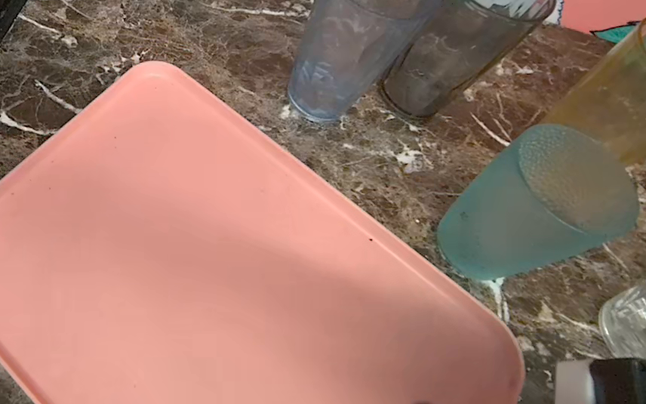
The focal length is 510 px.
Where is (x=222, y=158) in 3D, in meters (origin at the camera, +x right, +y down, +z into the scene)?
(-0.089, -0.035, 0.447)

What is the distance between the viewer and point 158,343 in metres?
0.360

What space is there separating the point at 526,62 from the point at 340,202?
302mm

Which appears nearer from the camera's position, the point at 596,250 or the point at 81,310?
the point at 81,310

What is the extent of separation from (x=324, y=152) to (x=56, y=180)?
0.243m

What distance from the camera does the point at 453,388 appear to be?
1.429 ft

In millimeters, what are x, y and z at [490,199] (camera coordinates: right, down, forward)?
(110, -4, 421)

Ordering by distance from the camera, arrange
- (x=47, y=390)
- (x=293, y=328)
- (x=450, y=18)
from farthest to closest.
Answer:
(x=450, y=18) > (x=293, y=328) > (x=47, y=390)

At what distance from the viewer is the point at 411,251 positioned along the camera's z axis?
464mm

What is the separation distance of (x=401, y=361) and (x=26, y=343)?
10.77 inches

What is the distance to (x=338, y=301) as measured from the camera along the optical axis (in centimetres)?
42.9

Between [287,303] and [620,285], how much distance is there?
11.62 inches

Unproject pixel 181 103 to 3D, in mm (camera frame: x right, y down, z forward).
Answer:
(-129, -85, 454)

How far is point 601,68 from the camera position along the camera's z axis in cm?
49.1

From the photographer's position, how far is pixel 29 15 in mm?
429

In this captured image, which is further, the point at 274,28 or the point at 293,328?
the point at 274,28

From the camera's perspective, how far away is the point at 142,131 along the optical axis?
1.396 ft

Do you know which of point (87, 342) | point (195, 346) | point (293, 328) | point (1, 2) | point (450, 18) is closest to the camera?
point (87, 342)

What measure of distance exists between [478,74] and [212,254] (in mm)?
268

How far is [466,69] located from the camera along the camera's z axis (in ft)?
1.568

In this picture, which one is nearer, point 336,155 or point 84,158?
point 84,158

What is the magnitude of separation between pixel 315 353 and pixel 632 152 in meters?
0.300

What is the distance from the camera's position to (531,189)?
0.391 meters
